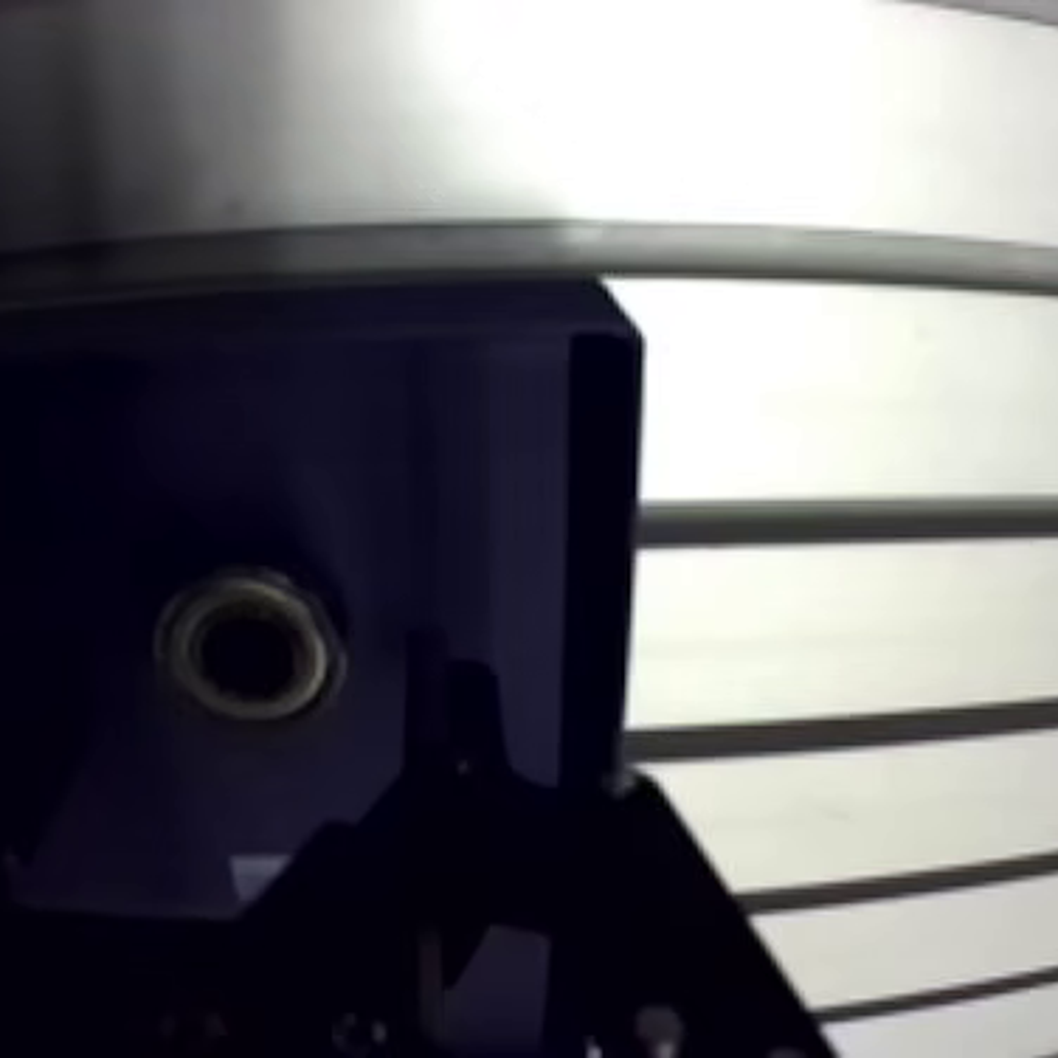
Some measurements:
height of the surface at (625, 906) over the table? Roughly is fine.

95mm.

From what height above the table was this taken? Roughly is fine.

171mm.

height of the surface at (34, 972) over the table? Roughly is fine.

108mm.

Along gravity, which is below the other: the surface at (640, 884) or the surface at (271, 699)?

The surface at (271, 699).

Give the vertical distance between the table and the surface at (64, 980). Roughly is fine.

108mm.

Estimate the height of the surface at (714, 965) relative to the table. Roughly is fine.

105mm.

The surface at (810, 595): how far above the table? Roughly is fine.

0mm.

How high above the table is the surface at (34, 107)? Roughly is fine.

0mm.

